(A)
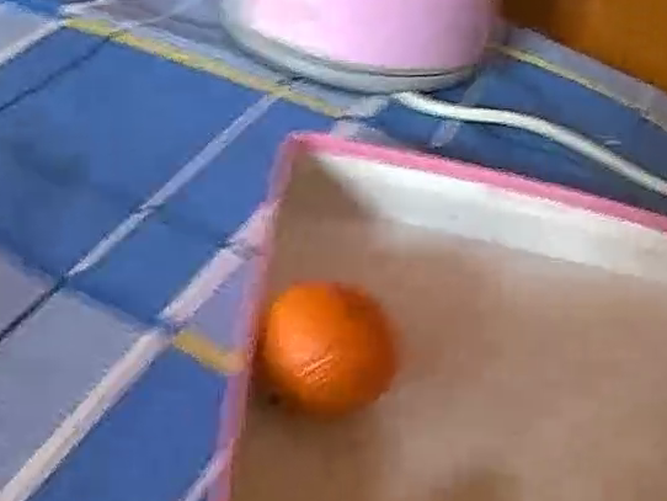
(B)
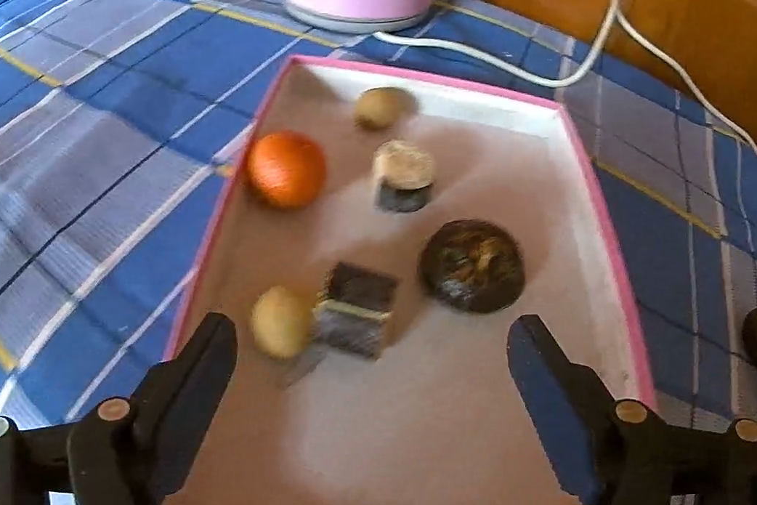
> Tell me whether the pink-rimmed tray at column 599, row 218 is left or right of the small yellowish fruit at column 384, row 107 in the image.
right
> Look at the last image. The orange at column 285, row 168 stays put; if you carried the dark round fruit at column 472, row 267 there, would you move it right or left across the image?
left
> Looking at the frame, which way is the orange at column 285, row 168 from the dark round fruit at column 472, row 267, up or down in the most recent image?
up
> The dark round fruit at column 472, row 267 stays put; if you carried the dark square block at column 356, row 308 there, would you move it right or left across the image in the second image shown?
right
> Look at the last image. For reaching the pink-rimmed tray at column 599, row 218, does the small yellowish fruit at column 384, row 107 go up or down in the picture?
down
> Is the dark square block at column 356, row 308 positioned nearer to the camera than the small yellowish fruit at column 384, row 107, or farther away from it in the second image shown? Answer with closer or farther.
closer
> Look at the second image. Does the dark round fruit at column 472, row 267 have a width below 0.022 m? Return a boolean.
False
